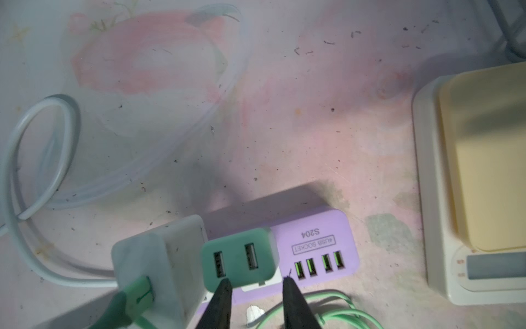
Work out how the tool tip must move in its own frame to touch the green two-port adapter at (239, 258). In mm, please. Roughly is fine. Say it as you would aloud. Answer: ten millimetres to the left, one millimetre up, twelve millimetres forward
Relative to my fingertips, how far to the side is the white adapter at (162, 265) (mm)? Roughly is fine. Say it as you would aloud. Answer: forty-nine millimetres to the left
